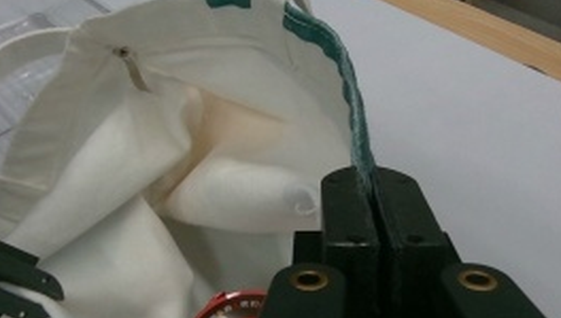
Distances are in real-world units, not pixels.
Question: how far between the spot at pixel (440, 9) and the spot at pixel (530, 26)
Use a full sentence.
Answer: The direct distance between the spot at pixel (440, 9) and the spot at pixel (530, 26) works out to 1.164 m.

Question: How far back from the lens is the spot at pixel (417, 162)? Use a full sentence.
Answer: Relative to the camera, the spot at pixel (417, 162) sits at a depth of 0.363 m.

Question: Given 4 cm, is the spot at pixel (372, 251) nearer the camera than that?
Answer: No.

